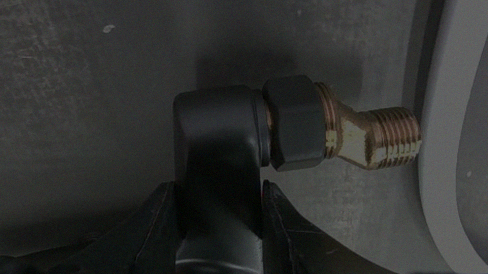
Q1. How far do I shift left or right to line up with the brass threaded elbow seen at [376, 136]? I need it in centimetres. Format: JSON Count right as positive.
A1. {"right_cm": 4.9}

